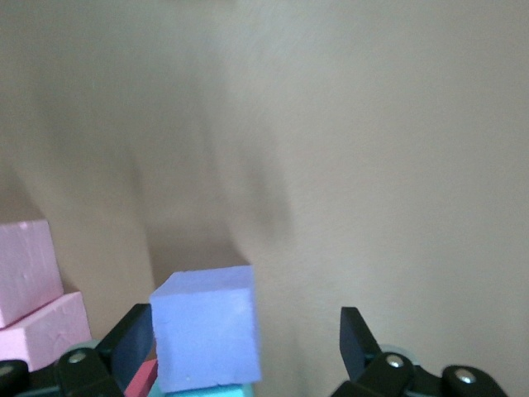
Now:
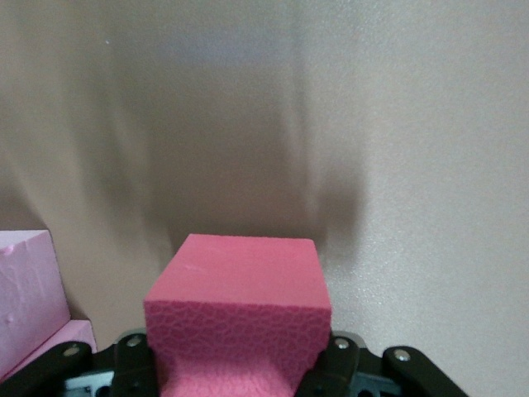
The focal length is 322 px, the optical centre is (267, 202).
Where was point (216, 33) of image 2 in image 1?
[166, 71]
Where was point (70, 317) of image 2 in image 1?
[63, 291]
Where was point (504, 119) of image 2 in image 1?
[341, 102]
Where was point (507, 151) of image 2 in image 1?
[348, 120]
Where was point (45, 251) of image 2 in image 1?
[45, 234]
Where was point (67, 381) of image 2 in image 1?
on the gripper
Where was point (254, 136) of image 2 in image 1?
[197, 130]
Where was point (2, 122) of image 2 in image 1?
[12, 143]
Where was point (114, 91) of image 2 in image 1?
[99, 112]
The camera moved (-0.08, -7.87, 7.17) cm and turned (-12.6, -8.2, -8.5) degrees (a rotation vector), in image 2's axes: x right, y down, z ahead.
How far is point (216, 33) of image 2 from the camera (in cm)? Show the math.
Same point in image 1: (166, 71)
Lens distortion: small
Corrected for the turn = (166, 71) rotated by (12.6, 8.2, 8.5) degrees = (233, -27)
Disparity in y = -27 - 33 = -60 px
Pixels from centre = -27 - 202 = -229 px
Depth = (focal length · move down - pixels from centre · move ahead) / disparity = (322 · (-7.87) - (-229) · 7.17) / (-60) = (-2534.14 - (-1641.93)) / (-60) = -892.21 / (-60) = 14.9 cm
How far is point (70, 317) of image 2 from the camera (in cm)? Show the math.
Same point in image 1: (63, 291)
Lens distortion: small
Corrected for the turn = (63, 291) rotated by (12.6, 8.2, 8.5) degrees = (122, 190)
Disparity in y = 190 - 317 = -127 px
Pixels from centre = 190 - 202 = -12 px
Depth = (focal length · move down - pixels from centre · move ahead) / disparity = (322 · (-7.87) - (-12) · 7.17) / (-127) = (-2534.14 - (-86.04)) / (-127) = -2448.1 / (-127) = 19.3 cm
